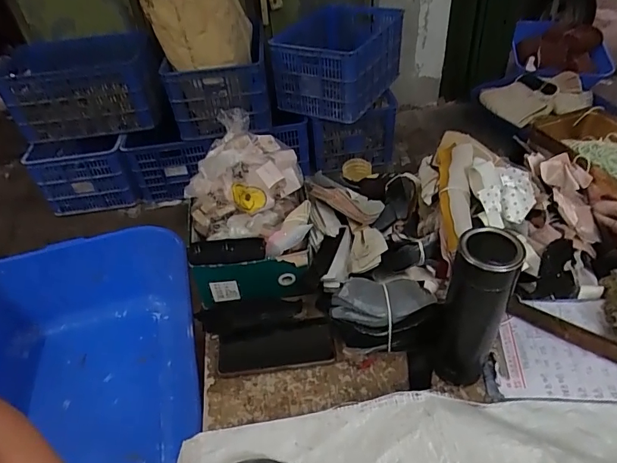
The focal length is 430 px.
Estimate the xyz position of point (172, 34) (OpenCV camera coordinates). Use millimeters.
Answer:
(-488, -707, 1539)

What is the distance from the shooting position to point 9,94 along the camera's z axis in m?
1.677

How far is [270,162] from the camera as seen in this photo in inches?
27.23

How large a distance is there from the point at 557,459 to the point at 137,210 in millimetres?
1903

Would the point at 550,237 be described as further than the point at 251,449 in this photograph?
Yes

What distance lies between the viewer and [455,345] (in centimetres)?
52.4

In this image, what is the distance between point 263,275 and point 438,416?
0.300 m

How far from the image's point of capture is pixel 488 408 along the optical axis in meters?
0.535

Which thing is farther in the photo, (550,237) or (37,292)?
(37,292)

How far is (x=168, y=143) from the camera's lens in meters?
1.808

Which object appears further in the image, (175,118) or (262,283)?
(175,118)

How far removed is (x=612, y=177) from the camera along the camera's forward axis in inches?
25.60

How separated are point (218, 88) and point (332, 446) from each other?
1.439 m

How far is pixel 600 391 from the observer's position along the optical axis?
20.96 inches

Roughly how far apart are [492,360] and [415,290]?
0.479ft

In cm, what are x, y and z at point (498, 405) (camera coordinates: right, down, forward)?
(23.8, 21.8, 53.8)

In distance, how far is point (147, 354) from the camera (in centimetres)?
92.7

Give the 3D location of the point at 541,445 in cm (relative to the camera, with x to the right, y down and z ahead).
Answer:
(25.5, 23.4, 46.9)

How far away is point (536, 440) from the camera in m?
0.476

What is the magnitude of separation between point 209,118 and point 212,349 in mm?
1323

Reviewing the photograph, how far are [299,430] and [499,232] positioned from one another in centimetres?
32.9

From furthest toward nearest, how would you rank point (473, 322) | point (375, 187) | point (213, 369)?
point (375, 187)
point (213, 369)
point (473, 322)

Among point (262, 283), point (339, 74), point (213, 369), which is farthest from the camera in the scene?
point (339, 74)
